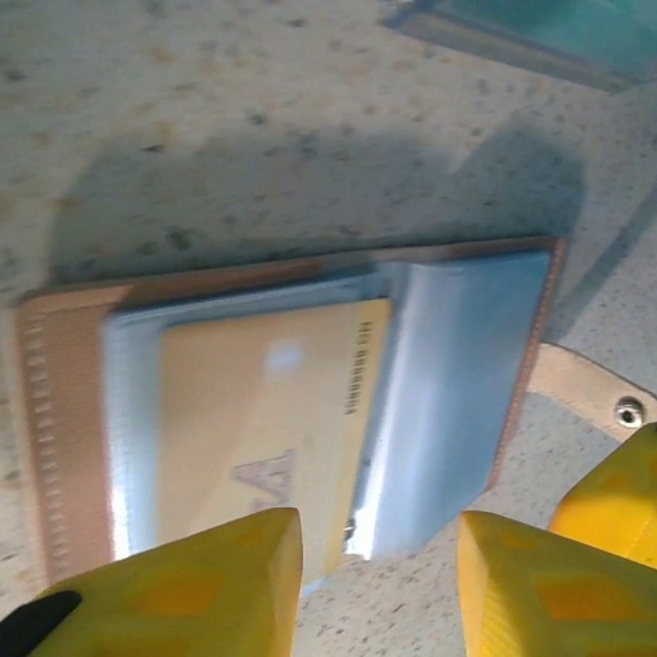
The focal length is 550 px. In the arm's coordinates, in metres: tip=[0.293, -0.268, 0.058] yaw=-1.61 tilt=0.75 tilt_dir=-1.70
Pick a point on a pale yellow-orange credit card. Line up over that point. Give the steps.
Pale yellow-orange credit card: at (257, 409)
Going straight down, the gripper lands at: (259, 432)
Gap right in the picture: about 0.001 m
Gap up in the picture: about 0.006 m
Picture right, in the arm's axes = (cos(yaw), sin(yaw)) = (cos(-1.61), sin(-1.61)) = (-0.039, -0.999)
Picture up, in the arm's axes = (-sin(yaw), cos(yaw)) = (0.999, -0.039)
Move = gap right * picture right + gap up * picture up = 0.001 * (-0.039, -0.999) + 0.006 * (0.999, -0.039) = (0.006, -0.001) m
New position = tip + move = (0.293, -0.268) + (0.006, -0.001) = (0.299, -0.269) m
Length of the move = sqrt(0.006^2 + (-0.001)^2) = 0.006 m
Lined up to begin with (within 0.02 m)? 0.006 < 0.02, so yes
